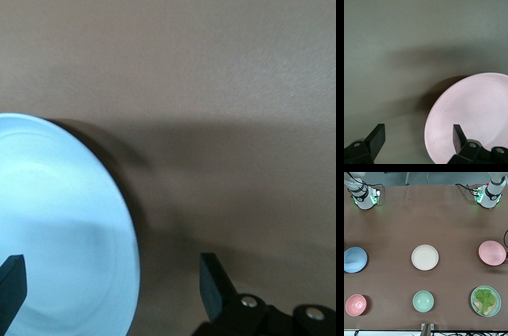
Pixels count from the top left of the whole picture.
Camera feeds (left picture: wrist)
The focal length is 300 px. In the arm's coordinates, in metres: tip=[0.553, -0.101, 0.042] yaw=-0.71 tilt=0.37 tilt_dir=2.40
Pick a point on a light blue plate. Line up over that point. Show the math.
Light blue plate: at (29, 219)
Where the gripper would land: (137, 234)
Gap right in the image: about -0.094 m
Gap up in the image: about -0.003 m
Image right, in the arm's axes = (cos(yaw), sin(yaw)) = (cos(-0.71), sin(-0.71)) = (0.758, -0.652)
Image up, in the arm's axes = (-sin(yaw), cos(yaw)) = (0.652, 0.758)
Move = gap right * image right + gap up * image up = -0.094 * (0.758, -0.652) + (-0.003) * (0.652, 0.758) = (-0.073, 0.059) m
Target = tip + move = (0.553, -0.101) + (-0.073, 0.059) = (0.480, -0.042) m
Length of the move = sqrt((-0.073)^2 + 0.059^2) = 0.094 m
Lined up already (within 0.02 m)? 0.094 >= 0.02, so no
